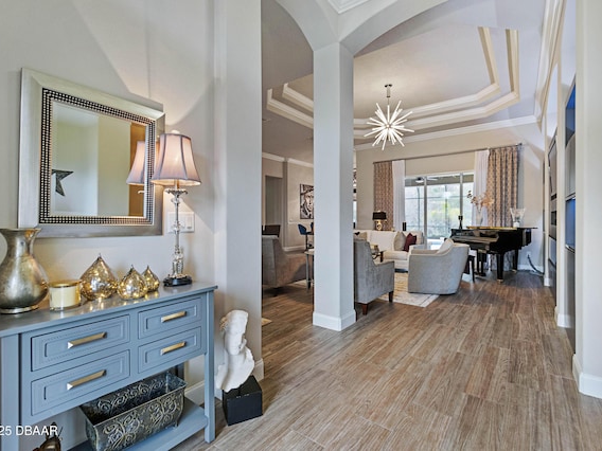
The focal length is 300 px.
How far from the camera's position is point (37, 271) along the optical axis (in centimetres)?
121

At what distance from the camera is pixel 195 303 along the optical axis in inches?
61.5

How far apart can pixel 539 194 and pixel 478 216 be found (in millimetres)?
1234

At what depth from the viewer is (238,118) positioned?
6.71ft

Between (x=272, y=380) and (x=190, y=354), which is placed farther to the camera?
(x=272, y=380)

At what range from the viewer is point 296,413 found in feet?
6.04

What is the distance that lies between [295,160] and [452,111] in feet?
16.8

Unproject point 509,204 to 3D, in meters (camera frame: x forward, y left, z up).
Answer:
(6.44, -4.58, 0.45)

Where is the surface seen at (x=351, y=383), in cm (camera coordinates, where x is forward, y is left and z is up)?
(215, -36, -113)

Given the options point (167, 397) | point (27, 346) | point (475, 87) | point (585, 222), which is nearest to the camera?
point (27, 346)

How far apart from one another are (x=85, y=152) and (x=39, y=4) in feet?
2.06

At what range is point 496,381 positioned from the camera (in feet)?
6.97

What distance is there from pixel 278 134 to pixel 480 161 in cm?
481

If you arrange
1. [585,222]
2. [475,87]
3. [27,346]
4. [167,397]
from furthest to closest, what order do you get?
[475,87]
[585,222]
[167,397]
[27,346]

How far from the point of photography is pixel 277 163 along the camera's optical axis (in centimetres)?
978

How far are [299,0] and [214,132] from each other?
5.66 feet

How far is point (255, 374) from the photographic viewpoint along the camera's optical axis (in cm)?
221

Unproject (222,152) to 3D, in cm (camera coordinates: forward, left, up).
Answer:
(198, 51, 47)

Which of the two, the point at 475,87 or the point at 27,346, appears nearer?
the point at 27,346

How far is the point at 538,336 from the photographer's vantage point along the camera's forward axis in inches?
115

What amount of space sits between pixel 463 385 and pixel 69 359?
2.30 meters

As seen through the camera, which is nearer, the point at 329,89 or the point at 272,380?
the point at 272,380

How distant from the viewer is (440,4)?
9.51 ft
